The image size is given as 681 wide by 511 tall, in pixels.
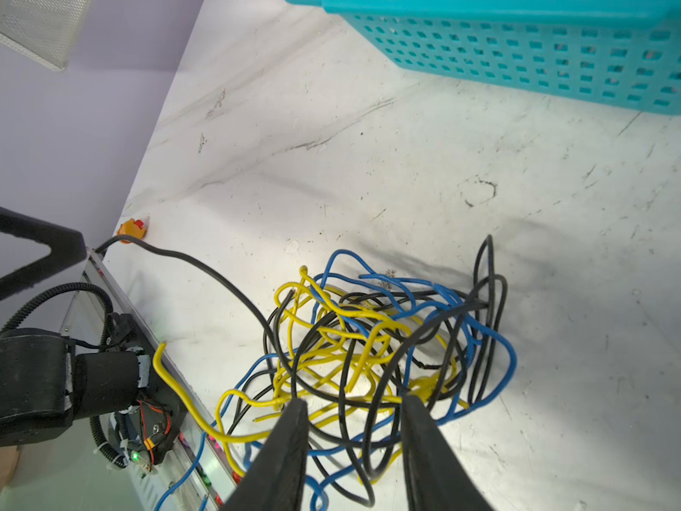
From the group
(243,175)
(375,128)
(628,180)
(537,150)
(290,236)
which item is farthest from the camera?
(243,175)

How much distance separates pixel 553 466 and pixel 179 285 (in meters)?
0.384

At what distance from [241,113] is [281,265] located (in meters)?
0.208

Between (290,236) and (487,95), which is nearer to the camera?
(487,95)

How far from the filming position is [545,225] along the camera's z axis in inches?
6.45

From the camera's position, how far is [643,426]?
0.425 feet

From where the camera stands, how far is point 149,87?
1.713ft

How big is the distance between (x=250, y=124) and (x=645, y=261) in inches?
14.46

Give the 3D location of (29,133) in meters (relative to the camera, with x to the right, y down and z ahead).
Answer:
(-0.464, -0.171, 0.441)

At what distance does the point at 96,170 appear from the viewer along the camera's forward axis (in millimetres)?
513

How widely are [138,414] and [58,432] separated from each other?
71mm

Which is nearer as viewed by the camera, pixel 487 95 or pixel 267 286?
pixel 487 95

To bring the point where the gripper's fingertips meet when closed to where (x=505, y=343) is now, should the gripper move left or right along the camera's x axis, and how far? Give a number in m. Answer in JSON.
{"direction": "right", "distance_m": 0.090}

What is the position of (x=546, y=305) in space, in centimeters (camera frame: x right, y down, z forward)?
(11.5, 2.6, 15.7)

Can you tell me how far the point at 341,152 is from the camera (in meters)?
0.260

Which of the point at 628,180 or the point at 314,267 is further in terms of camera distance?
the point at 314,267

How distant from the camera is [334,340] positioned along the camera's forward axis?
0.193 metres

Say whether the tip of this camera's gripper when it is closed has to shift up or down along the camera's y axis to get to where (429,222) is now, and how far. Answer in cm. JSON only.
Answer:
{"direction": "up", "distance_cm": 7.0}

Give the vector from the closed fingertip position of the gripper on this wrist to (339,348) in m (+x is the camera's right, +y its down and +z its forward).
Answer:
(-0.003, 0.009, 0.095)

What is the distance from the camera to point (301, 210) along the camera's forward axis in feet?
0.898

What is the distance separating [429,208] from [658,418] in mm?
151

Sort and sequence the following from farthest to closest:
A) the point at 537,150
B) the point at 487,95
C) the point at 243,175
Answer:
the point at 243,175
the point at 487,95
the point at 537,150

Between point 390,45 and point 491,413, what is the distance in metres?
0.230

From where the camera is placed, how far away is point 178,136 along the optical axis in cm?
44.3

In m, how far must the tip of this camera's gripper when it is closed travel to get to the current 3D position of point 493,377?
0.112

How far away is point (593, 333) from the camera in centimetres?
14.4

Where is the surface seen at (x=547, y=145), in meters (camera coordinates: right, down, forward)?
(0.127, -0.063, 0.170)
